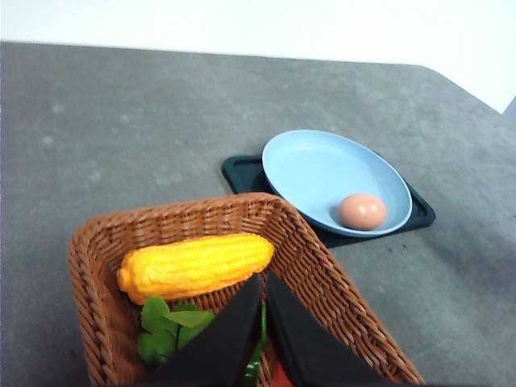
[request] If a robot that mixes up left and right were told to grab the one on the right in this view, which of the yellow-orange corn cob or the egg located at (x=363, y=211) would it grab?
[reply] The yellow-orange corn cob.
[request] Consider two statements: the yellow-orange corn cob is to the right of the egg located at (x=363, y=211), and the yellow-orange corn cob is to the left of the egg located at (x=363, y=211). Which statement fails, the first claim or the second claim?
[reply] The first claim.
